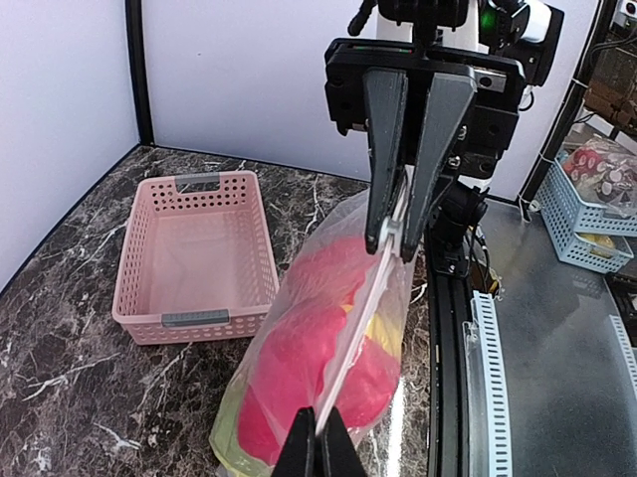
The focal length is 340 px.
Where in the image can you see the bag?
[300, 299]

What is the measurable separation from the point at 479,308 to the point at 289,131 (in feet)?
1.84

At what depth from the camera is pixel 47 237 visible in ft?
1.75

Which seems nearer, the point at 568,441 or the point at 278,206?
the point at 568,441

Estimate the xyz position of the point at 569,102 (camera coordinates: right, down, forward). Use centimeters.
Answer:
(56.8, -29.9, 55.4)

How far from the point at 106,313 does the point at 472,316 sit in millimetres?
573

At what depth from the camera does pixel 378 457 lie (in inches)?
13.52

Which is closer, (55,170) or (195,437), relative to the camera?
(195,437)

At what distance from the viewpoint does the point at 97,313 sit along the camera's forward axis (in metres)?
0.44

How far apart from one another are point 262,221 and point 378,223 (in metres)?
0.39

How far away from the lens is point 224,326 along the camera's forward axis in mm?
409

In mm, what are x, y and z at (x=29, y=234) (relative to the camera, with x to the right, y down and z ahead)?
(-535, -11, 497)

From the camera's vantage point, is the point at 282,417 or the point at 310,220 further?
the point at 310,220

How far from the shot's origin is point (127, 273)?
1.383 ft

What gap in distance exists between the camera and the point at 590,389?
0.41 meters

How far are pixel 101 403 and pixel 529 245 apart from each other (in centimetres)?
84.1

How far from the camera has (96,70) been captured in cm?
57.8

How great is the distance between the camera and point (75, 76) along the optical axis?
524 mm
